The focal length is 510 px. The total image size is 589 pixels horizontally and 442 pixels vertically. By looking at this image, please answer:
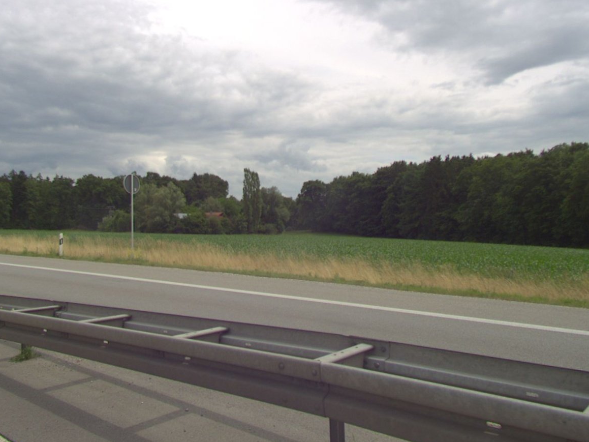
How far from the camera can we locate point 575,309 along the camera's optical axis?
953 cm

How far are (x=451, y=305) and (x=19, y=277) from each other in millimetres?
11082

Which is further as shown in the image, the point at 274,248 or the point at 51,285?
the point at 274,248

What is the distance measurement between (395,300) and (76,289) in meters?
6.89

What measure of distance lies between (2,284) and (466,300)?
34.6 ft

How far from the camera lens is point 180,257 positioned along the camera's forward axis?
35.6 metres

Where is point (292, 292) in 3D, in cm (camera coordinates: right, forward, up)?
(-7, 1101, -149)

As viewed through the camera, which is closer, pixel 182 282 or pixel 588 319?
pixel 588 319

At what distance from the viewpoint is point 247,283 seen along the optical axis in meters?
12.8

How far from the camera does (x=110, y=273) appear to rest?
1483 cm

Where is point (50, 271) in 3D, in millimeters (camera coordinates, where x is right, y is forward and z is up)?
(-7679, 15273, -1545)

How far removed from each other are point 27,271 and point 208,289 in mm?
7356

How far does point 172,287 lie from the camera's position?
1157 centimetres

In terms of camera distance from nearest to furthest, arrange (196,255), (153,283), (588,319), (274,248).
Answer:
1. (588,319)
2. (153,283)
3. (196,255)
4. (274,248)

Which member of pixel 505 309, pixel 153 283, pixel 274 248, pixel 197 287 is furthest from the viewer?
pixel 274 248

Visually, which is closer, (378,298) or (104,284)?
(378,298)

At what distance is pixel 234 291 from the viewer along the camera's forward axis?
11008 mm

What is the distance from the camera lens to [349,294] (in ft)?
36.4

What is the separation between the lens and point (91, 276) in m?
13.7

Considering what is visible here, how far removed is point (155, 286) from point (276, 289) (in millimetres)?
2953

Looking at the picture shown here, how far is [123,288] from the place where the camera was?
36.9 feet

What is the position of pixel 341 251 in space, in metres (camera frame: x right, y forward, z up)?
(5.08, 57.68, -3.25)

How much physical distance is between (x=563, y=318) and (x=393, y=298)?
2962mm
